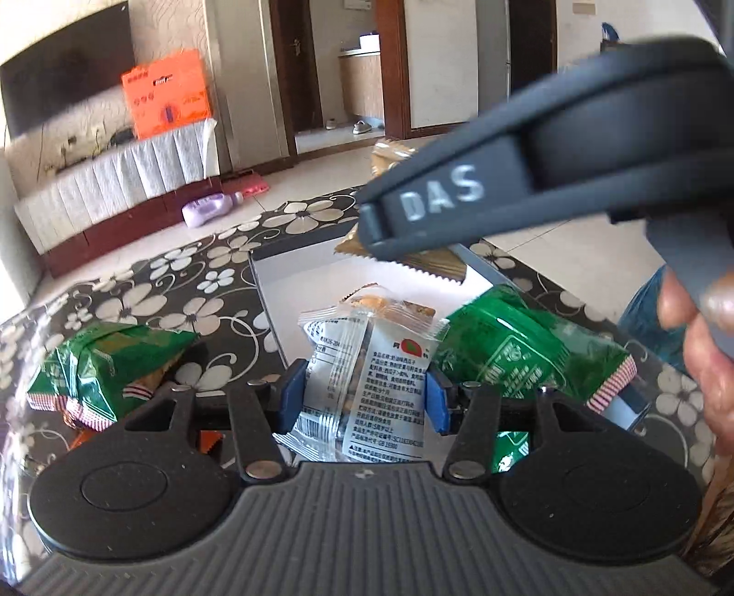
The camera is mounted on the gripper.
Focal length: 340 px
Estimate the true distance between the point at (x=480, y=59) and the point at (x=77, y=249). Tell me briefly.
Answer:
The estimated distance from the point at (x=77, y=249) to the point at (x=480, y=59) is 3.35 m.
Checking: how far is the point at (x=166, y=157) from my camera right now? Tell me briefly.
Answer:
From the lens, the point at (x=166, y=157) is about 1.38 m away.
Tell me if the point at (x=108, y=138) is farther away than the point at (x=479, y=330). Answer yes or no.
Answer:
Yes
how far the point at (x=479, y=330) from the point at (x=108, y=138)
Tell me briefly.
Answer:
The distance of the point at (x=479, y=330) from the point at (x=108, y=138) is about 2.20 m.
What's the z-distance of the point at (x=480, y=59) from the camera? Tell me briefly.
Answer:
Seen from the camera, the point at (x=480, y=59) lies at a depth of 2.46 m.
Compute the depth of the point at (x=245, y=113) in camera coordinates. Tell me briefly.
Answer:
The point at (x=245, y=113) has a depth from the camera of 1.81 m.
